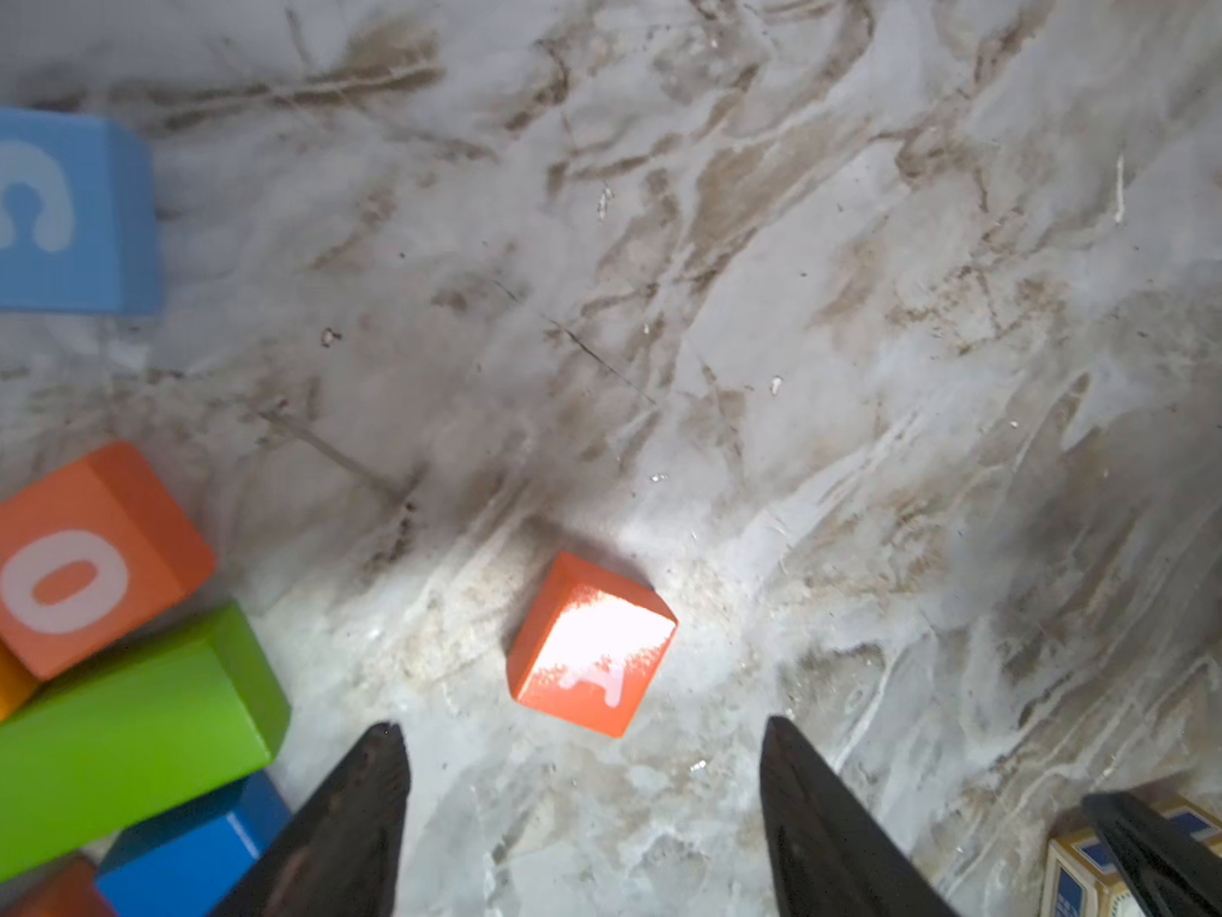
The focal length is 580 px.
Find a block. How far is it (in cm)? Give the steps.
Location: (590, 645)
Edge pixels: (526, 618), (653, 678)
Apparent size = √((653 - 526)² + (678 - 618)²) = 140 px
True size ≈ 3.2 cm
Distance = focal length · true size / apparent size = 580 · 3.2 / 140 = 13.3 cm
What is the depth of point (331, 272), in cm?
11.7
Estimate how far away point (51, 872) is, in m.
0.124
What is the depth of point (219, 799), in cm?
12.1
